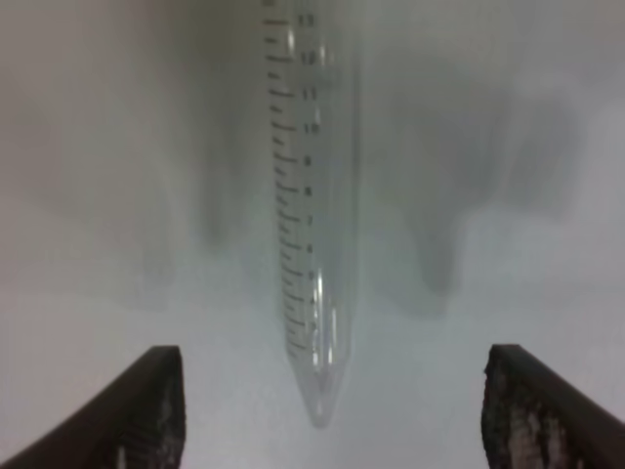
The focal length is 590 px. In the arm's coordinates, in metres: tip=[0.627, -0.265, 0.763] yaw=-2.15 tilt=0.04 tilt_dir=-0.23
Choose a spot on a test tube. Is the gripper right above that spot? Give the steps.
Test tube: pixel (314, 225)
Spot straight below the gripper: (329, 301)
Error right in the image ≈ -0.003 m
Error up in the image ≈ 0.022 m
Image right, in the arm's axes = (cos(yaw), sin(yaw)) = (cos(-2.15), sin(-2.15)) = (-0.547, -0.837)
Image up, in the arm's axes = (-sin(yaw), cos(yaw)) = (0.837, -0.547)
Move = error right * image right + error up * image up = -0.003 * (-0.547, -0.837) + 0.022 * (0.837, -0.547) = (0.020, -0.010) m
Target = tip + move = (0.627, -0.265) + (0.020, -0.010) = (0.647, -0.275) m
Distance to move = sqrt(0.020^2 + (-0.010)^2) = 0.022 m
Lined up (within 0.02 m)? 0.022 >= 0.02, so no
